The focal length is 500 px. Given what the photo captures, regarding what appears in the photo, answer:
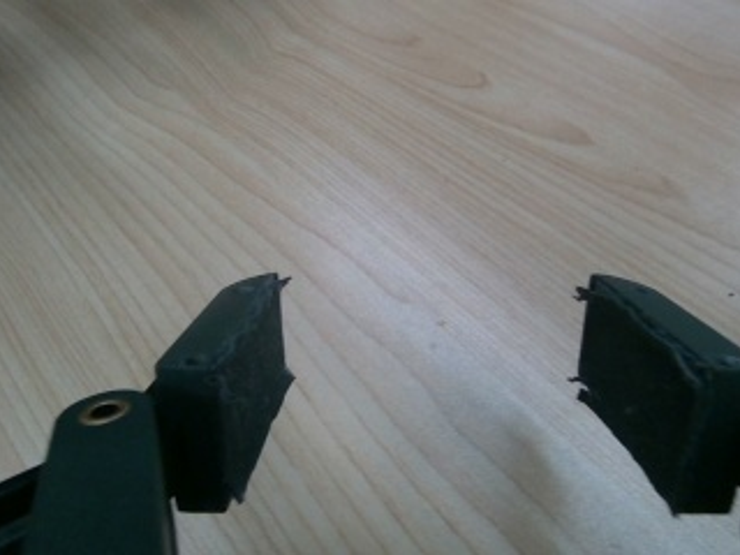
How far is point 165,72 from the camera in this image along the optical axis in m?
0.238

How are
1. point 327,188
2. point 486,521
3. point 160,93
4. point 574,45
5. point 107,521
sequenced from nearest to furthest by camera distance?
point 107,521, point 486,521, point 327,188, point 574,45, point 160,93

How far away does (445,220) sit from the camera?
0.577 ft

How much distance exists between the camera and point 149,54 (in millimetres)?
247

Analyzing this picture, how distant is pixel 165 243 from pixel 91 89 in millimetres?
107

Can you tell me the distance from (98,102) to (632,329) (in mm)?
244

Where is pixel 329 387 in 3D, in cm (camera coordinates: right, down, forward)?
(-1.2, 3.3, 15.3)

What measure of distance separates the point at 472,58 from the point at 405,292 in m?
0.116

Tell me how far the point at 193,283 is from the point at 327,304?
5.0 centimetres

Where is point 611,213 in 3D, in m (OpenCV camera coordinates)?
(0.083, -0.022, 0.168)

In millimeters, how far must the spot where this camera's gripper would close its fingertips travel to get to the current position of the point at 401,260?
61

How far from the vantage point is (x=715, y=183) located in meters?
0.168

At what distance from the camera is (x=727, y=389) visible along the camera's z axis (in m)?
0.065

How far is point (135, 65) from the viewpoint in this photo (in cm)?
24.4

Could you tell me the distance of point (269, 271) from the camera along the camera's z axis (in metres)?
0.176

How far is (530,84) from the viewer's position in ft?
0.665

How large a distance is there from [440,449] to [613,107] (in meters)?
0.146

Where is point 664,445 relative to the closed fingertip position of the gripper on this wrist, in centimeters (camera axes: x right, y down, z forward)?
(3.1, 1.7, -3.8)

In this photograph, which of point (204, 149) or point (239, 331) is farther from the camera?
point (204, 149)

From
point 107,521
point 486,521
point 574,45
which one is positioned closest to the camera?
point 107,521

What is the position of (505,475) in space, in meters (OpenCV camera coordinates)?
(0.037, 0.054, 0.134)

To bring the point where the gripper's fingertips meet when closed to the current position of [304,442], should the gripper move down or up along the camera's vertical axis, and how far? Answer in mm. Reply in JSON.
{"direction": "down", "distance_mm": 39}

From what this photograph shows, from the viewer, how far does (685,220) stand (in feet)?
0.535

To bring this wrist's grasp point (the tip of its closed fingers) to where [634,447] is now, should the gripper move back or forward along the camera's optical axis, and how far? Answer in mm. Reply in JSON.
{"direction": "back", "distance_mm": 30}

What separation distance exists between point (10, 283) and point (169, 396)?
0.167 meters

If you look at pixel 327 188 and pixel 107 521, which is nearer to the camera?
pixel 107 521
